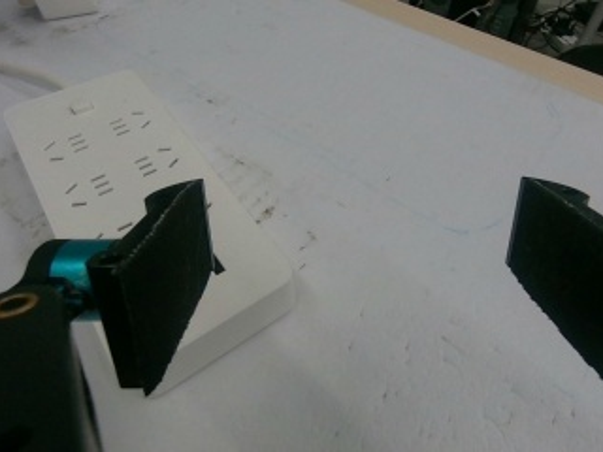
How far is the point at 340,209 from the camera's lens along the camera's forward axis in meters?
0.254

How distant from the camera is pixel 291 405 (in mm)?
185

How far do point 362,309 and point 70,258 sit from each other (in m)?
0.155

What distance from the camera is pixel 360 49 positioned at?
370mm

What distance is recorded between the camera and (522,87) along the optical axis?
1.090ft

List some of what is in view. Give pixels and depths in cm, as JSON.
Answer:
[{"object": "long white plastic power strip", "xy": [115, 157], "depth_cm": 24.3}]

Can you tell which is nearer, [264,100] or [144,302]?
[144,302]

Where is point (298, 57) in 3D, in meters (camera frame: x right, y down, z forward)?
(-0.002, -0.150, 0.363)

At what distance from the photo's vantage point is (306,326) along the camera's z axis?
208 millimetres

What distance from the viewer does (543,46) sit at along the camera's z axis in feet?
5.353

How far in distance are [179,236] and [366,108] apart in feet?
0.824

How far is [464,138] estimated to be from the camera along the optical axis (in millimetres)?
294

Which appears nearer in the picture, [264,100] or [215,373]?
[215,373]

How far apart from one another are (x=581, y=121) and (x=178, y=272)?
33.7 centimetres

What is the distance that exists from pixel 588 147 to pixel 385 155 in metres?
0.153

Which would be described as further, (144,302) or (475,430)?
(475,430)

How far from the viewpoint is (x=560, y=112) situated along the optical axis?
1.023ft

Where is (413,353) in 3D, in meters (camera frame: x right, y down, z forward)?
(0.055, 0.062, 0.198)
